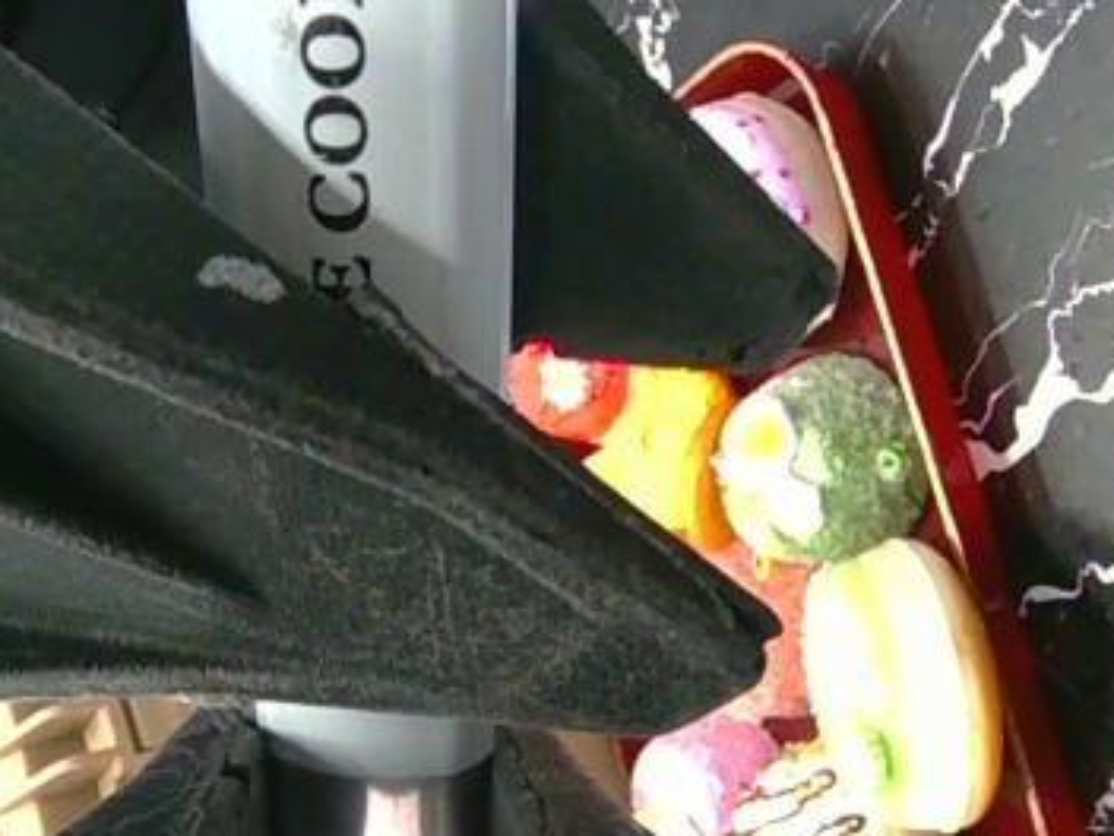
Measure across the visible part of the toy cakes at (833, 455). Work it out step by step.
Real size ≈ 5.1 cm
Edge pixels: (718, 494), (913, 429)
Apparent size = √((913 − 718)² + (494 − 429)²) = 206 px
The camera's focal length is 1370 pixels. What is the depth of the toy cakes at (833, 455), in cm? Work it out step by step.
Depth = focal length × real size / apparent size = 1370 × 5.1 / 206 = 33.9 cm
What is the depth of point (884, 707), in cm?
30.7
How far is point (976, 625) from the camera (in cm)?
30.2
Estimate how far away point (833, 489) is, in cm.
33.8
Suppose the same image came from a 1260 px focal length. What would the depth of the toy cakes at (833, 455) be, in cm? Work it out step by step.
Depth = focal length × real size / apparent size = 1260 × 5.1 / 206 = 31.2 cm
